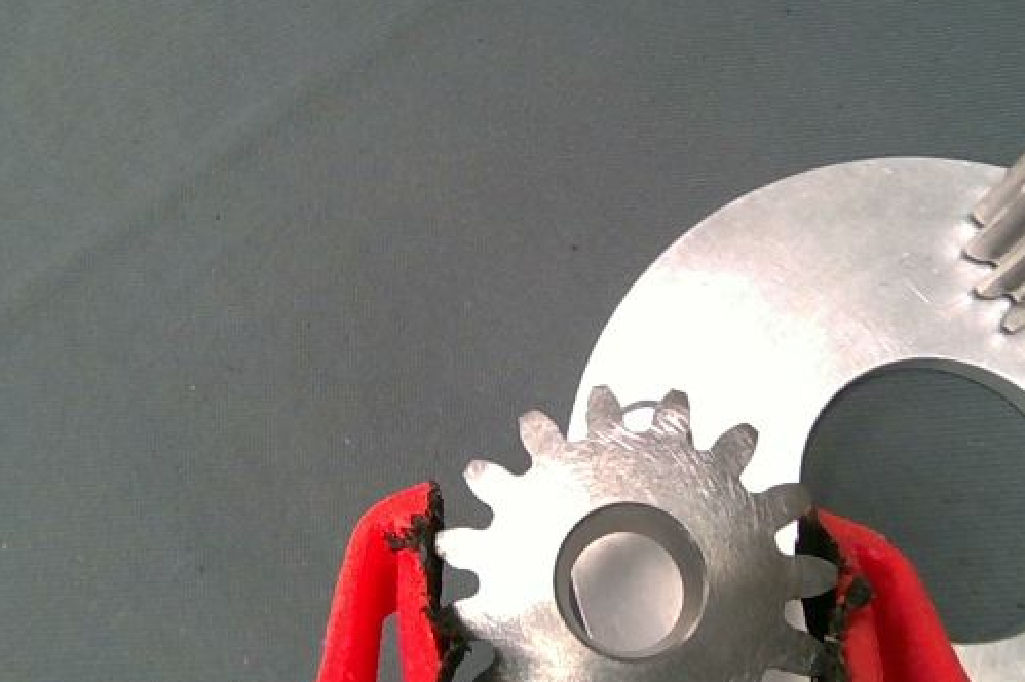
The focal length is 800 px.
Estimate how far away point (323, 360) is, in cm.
16.2
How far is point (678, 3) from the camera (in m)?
0.180
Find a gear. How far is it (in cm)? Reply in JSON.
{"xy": [621, 481], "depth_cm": 8.2}
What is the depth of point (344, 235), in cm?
17.0
